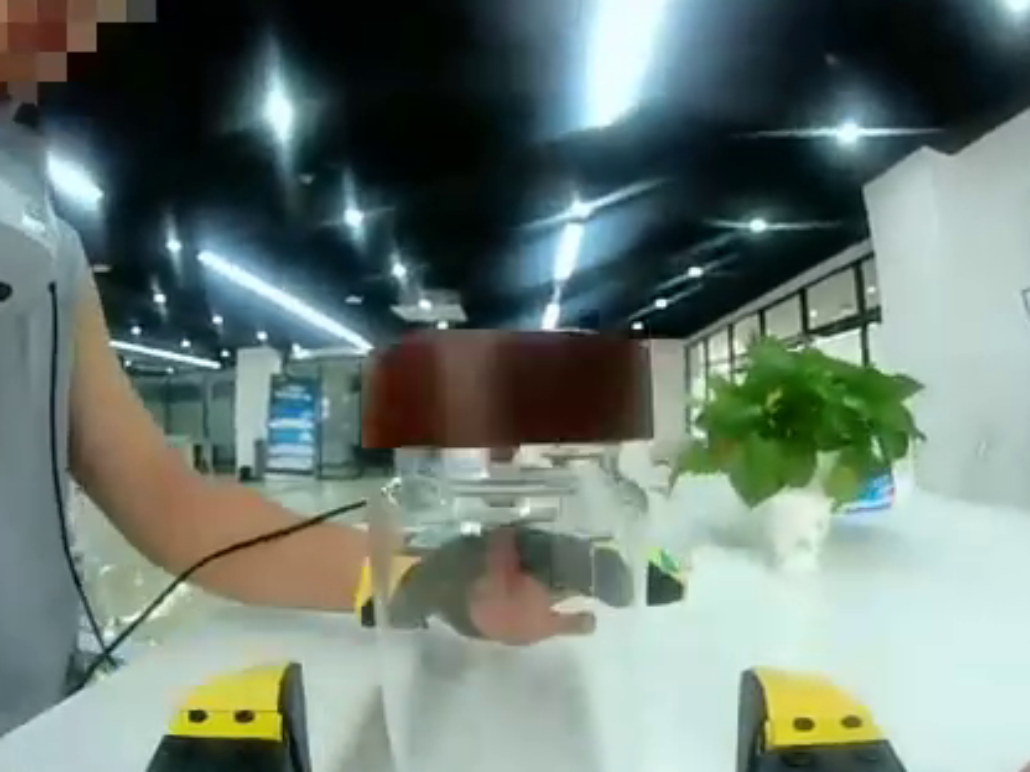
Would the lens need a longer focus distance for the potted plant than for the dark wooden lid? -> yes
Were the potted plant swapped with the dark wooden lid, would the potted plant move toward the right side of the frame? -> no
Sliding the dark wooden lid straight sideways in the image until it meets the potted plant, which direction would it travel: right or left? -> right
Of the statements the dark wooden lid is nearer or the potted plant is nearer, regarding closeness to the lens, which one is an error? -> the potted plant is nearer
